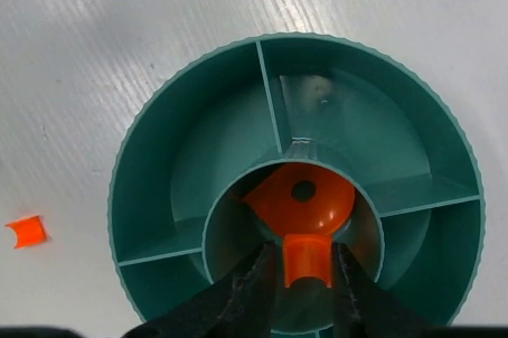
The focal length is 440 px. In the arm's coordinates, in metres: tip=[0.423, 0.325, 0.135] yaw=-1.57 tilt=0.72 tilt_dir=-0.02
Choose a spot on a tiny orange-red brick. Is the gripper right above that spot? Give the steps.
Tiny orange-red brick: pixel (309, 262)
Where the gripper would land: (302, 251)
Gap right in the picture ≈ 0.003 m
Gap up in the picture ≈ -0.003 m
Picture right, in the arm's axes = (cos(yaw), sin(yaw)) = (cos(-1.57), sin(-1.57)) = (0.001, -1.000)
Picture up, in the arm's axes = (-sin(yaw), cos(yaw)) = (1.000, 0.001)
Move = gap right · picture right + gap up · picture up = 0.003 · (0.001, -1.000) + (-0.003) · (1.000, 0.001) = (-0.003, -0.003) m
New position = tip + move = (0.423, 0.325) + (-0.003, -0.003) = (0.420, 0.322) m
Distance to move = √((-0.003)² + (-0.003)²) = 0.004 m
Lined up (within 0.02 m)? 0.004 < 0.02, so yes
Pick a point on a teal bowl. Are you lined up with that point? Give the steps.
Teal bowl: pixel (176, 166)
Where the gripper would land: (302, 251)
Gap right in the picture ≈ -0.069 m
Gap up in the picture ≈ 0.021 m
Picture right, in the arm's axes = (cos(yaw), sin(yaw)) = (cos(-1.57), sin(-1.57)) = (0.001, -1.000)
Picture up, in the arm's axes = (-sin(yaw), cos(yaw)) = (1.000, 0.001)
Move = gap right · picture right + gap up · picture up = -0.069 · (0.001, -1.000) + 0.021 · (1.000, 0.001) = (0.021, 0.069) m
New position = tip + move = (0.423, 0.325) + (0.021, 0.069) = (0.444, 0.394) m
Distance to move = √(0.021² + 0.069²) = 0.072 m
Lined up (within 0.02 m)? 0.072 ≥ 0.02, so no
